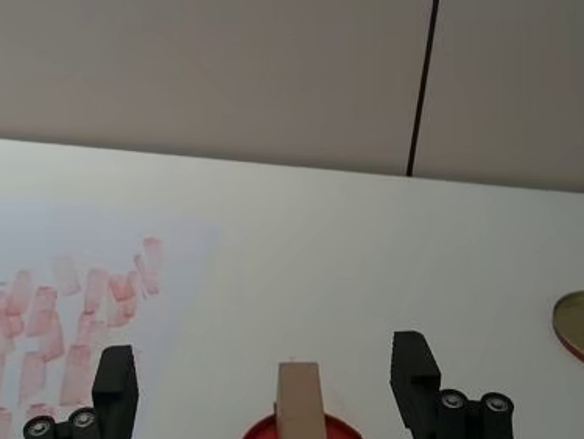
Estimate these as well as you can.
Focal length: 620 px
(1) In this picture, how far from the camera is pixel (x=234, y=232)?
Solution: approximately 42.4cm
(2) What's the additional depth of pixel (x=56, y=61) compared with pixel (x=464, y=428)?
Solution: approximately 33.4cm
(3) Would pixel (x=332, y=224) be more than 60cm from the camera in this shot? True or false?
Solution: false
